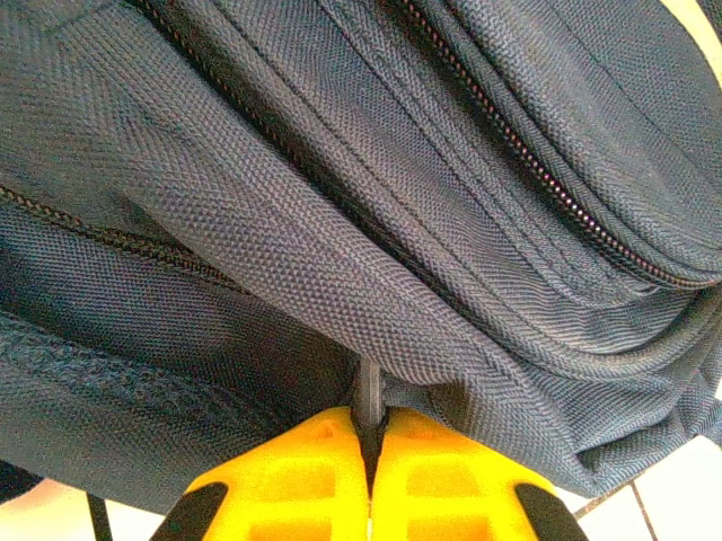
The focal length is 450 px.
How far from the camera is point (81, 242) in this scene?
0.08m

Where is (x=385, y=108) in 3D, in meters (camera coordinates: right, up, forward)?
(0.005, 0.031, 0.084)

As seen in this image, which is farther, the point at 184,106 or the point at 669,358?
the point at 669,358

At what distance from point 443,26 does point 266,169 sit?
0.05 m

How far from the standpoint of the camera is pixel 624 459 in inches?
3.77

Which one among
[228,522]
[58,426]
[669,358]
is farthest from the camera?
[669,358]

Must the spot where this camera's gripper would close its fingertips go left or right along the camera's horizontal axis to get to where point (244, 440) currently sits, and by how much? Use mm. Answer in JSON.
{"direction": "left", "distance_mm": 24}

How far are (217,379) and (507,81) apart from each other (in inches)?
3.31

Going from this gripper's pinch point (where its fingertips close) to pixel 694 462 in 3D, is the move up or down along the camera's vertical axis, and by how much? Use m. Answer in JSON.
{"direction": "down", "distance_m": 0.060}

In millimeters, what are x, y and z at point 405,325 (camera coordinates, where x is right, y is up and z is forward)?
(7, -8, 69)

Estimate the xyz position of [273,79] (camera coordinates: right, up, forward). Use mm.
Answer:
(-14, 31, 72)

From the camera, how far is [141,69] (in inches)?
2.55

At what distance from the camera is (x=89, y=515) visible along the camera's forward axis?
0.395 ft

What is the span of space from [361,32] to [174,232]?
53 millimetres

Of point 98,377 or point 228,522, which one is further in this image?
point 98,377

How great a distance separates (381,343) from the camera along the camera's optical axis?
6.8cm

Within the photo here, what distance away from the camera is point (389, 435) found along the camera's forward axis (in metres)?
0.08

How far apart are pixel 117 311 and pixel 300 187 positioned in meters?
0.04

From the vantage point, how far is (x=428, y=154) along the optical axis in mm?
86

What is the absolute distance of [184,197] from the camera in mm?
64

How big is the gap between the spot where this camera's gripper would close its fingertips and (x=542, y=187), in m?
0.07

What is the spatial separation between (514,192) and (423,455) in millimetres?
56

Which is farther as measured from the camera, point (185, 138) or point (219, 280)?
point (219, 280)

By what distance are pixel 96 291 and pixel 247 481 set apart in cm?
4.7

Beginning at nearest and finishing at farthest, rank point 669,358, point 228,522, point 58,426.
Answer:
1. point 228,522
2. point 58,426
3. point 669,358

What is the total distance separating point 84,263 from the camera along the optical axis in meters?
0.08

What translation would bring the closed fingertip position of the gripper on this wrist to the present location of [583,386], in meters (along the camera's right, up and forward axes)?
(0.047, 0.010, 0.001)
